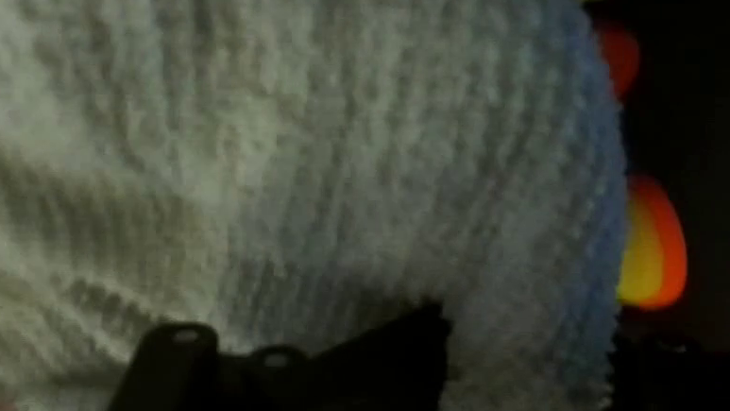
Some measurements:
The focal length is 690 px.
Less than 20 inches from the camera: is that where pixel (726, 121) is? Yes
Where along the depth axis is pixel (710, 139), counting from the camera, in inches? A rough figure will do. 11 inches
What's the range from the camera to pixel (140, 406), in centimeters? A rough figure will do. 10 centimeters
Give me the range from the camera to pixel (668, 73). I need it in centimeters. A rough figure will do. 24 centimeters
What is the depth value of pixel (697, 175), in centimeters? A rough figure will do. 31 centimeters
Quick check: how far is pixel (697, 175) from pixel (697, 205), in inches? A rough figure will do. 1 inch
